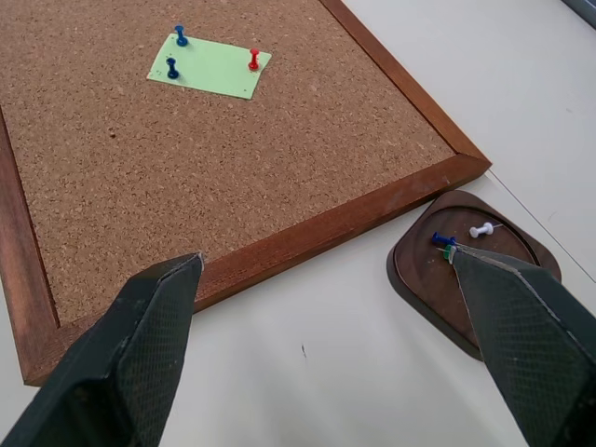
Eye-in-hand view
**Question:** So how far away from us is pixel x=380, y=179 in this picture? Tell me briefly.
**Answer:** Along the camera's viewing axis, pixel x=380, y=179 is 23.8cm out.

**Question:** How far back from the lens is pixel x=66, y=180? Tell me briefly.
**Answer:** The camera's distance to pixel x=66, y=180 comes out to 21.0cm.

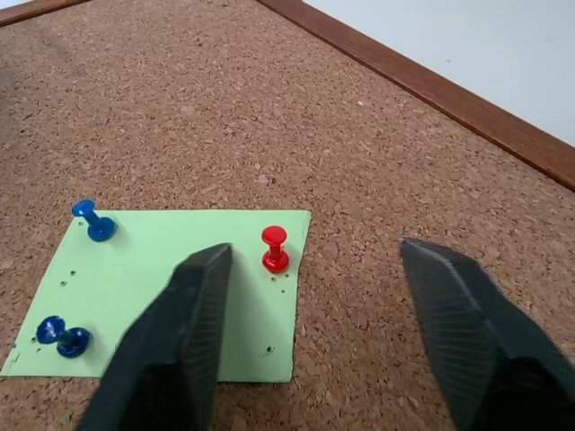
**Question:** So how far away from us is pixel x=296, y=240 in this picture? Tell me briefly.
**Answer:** Along the camera's viewing axis, pixel x=296, y=240 is 11.0cm out.

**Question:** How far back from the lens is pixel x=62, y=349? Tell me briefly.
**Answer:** The camera's distance to pixel x=62, y=349 comes out to 9.1cm.

